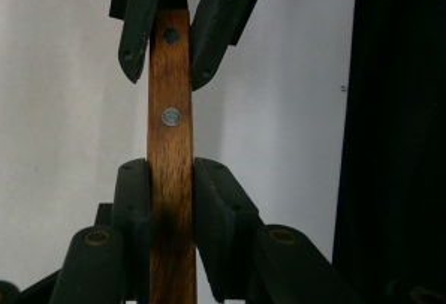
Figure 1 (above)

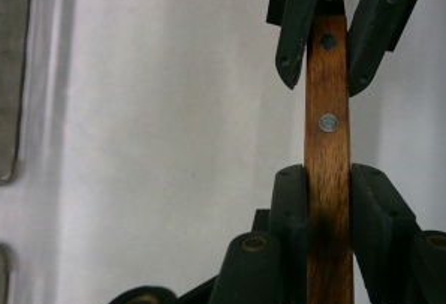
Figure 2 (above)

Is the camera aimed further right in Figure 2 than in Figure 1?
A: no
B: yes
A
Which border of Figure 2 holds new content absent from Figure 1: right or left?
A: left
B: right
A
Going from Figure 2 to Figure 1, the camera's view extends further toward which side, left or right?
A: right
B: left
A
